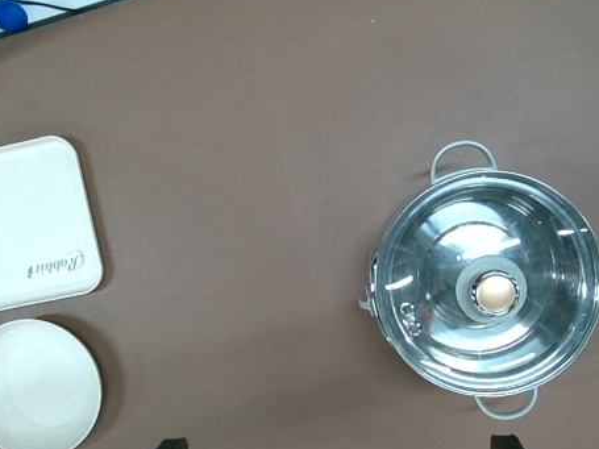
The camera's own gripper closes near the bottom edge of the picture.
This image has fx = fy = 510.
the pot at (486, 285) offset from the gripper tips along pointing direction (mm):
328
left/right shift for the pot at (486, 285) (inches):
right: 4.8
